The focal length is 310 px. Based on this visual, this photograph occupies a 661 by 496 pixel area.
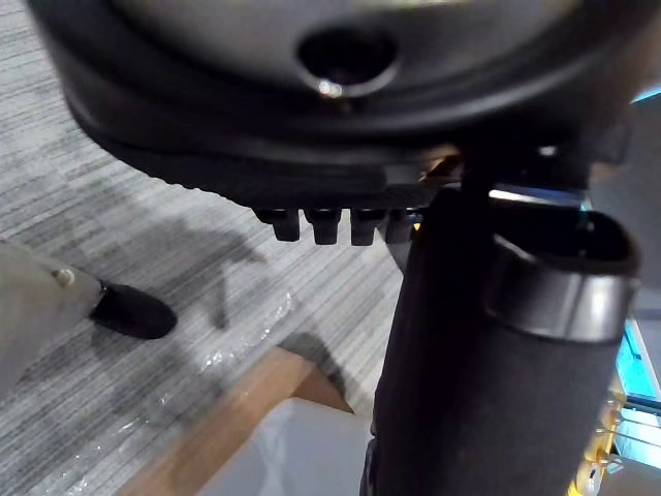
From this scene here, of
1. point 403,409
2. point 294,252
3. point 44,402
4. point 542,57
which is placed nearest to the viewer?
point 542,57

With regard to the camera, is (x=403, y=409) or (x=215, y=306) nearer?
(x=403, y=409)

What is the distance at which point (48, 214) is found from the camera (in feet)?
1.59

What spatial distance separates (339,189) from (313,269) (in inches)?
25.08

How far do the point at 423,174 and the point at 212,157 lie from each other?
0.130 feet

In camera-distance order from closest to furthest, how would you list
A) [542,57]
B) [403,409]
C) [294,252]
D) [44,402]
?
1. [542,57]
2. [403,409]
3. [44,402]
4. [294,252]

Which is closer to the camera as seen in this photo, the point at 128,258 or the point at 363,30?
the point at 363,30

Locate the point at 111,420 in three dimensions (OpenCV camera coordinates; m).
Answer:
(-0.382, 0.253, 0.503)

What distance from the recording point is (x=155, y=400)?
21.07 inches

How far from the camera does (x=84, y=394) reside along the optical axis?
487 millimetres

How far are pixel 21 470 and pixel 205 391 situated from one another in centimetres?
27.1

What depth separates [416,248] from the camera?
6.5cm

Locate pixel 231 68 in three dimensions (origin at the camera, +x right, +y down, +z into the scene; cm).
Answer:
(-1.5, -2.7, 4.2)

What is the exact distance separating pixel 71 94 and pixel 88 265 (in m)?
0.59

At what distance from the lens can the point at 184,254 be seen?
1.863ft

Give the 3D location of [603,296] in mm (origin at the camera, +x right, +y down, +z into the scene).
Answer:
(36, 4, 43)

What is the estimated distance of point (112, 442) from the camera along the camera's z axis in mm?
502

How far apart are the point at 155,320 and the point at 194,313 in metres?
0.07

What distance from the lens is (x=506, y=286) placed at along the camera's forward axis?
0.147 ft

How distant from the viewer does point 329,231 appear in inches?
5.83

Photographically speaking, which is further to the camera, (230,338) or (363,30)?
(230,338)

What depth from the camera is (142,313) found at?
0.50 meters

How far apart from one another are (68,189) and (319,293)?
48.5 centimetres
